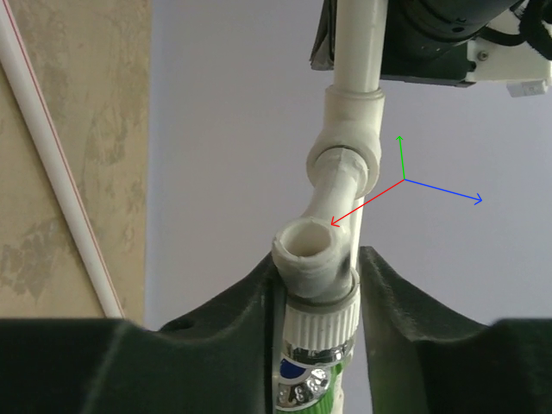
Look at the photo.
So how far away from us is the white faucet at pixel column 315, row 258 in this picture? About 12.1 centimetres
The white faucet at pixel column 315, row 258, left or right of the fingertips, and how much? 0.2 centimetres to the left
